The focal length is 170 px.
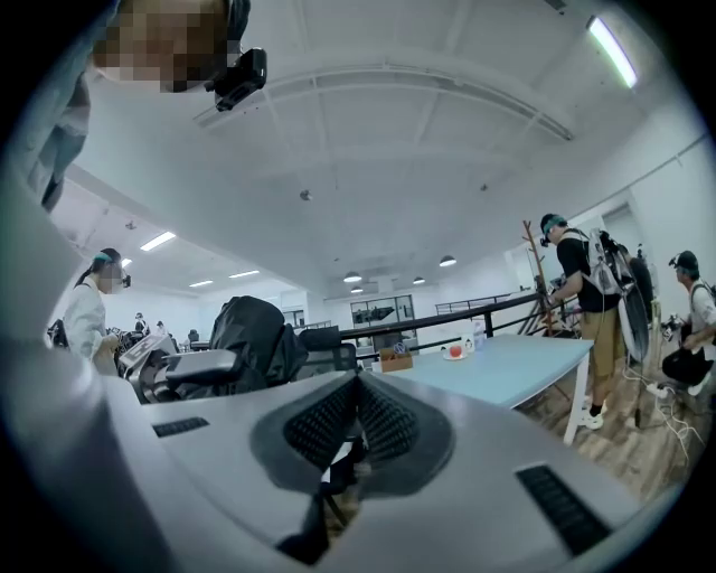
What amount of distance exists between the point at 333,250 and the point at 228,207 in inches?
120.71

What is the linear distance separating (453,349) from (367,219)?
3.59 meters

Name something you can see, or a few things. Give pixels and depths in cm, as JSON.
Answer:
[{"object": "table", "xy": [502, 364], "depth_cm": 65.6}]

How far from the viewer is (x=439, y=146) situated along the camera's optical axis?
2176mm

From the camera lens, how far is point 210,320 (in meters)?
4.60

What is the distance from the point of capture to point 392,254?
578.1cm

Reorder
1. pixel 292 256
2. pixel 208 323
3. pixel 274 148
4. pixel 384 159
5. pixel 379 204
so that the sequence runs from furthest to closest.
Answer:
pixel 208 323 > pixel 292 256 > pixel 379 204 > pixel 384 159 > pixel 274 148

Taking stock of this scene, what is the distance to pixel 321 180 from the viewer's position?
103.21 inches

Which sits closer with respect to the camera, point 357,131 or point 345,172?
point 357,131

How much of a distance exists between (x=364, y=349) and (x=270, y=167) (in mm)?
7308

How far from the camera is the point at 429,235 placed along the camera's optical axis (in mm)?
4812

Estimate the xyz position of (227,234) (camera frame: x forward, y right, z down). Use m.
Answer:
(2.056, -1.960, -0.797)

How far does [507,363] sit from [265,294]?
6057 mm

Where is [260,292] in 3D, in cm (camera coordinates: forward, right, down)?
(524.2, -339.9, 15.5)

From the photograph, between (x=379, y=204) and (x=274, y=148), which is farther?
(x=379, y=204)

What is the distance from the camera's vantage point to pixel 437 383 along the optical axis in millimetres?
681

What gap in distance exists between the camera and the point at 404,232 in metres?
4.59

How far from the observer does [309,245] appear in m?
4.27
